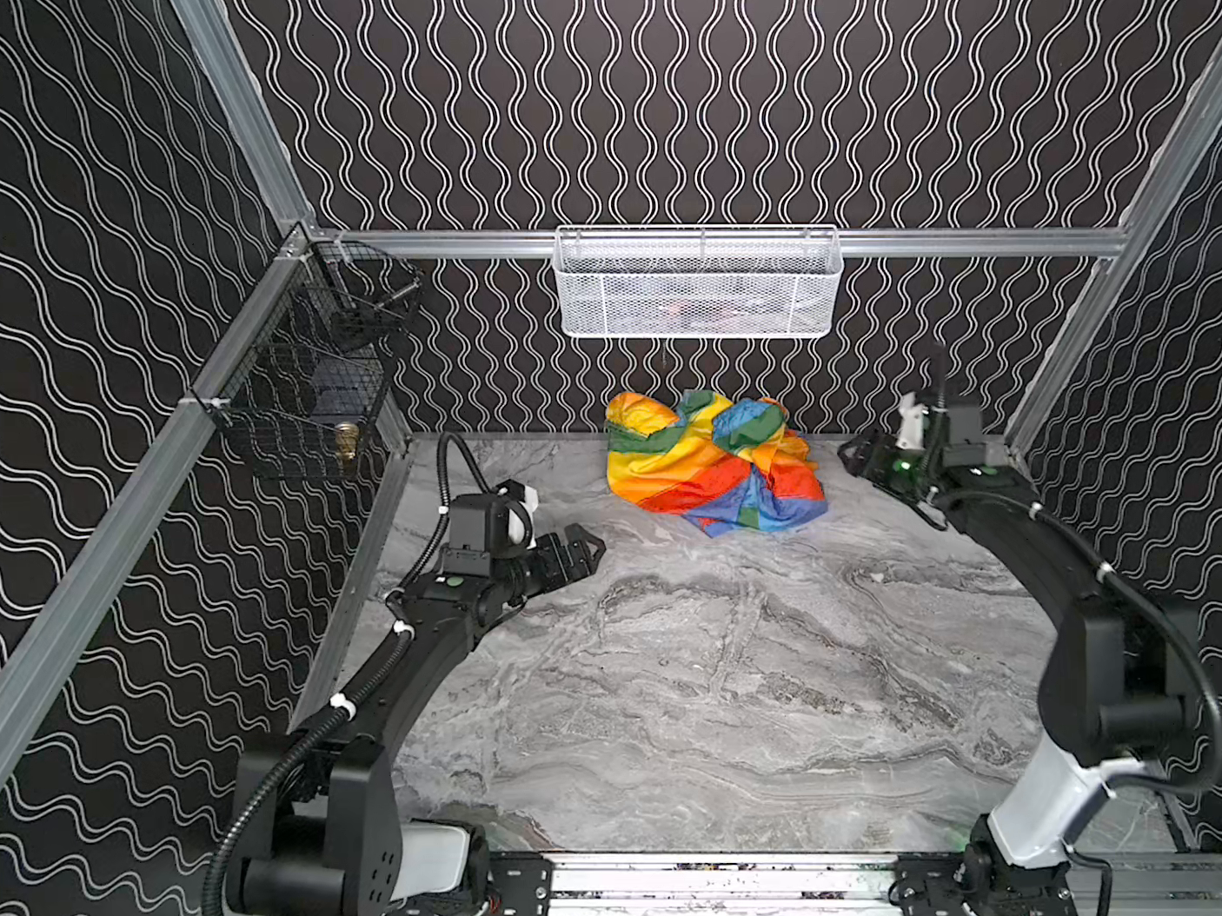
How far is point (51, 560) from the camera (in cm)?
56.4
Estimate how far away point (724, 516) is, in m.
1.082
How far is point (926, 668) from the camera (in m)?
0.938
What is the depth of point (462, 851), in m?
0.646
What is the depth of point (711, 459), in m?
1.110
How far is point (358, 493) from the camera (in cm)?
112.5
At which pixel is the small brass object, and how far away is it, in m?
(345, 432), 0.827 m
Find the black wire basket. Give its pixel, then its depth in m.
(298, 399), 0.945 m
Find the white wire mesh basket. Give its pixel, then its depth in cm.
(692, 282), 61.6 cm
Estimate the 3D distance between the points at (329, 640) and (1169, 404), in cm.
154.5
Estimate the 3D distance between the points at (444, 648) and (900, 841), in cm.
60.3
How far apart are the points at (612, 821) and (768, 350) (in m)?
0.775
